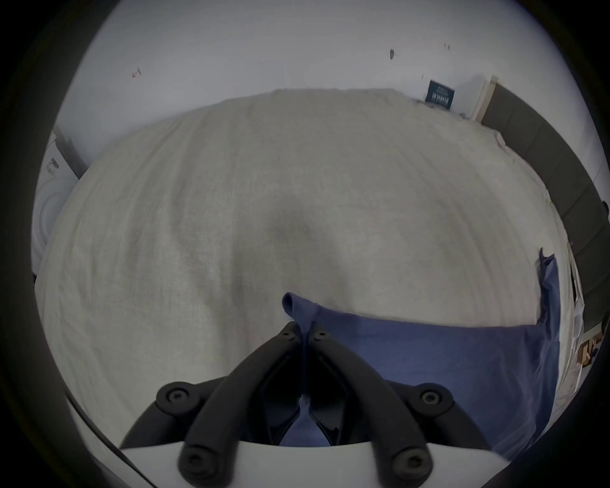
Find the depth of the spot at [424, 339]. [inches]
Roughly 4.8 in.
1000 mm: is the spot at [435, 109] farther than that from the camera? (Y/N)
N
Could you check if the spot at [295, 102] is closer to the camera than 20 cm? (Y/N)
N
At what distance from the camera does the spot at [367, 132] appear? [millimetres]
286 mm, roughly.
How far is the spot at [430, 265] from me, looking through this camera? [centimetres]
15.9 cm.
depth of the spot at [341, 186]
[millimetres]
Maybe 208 mm.
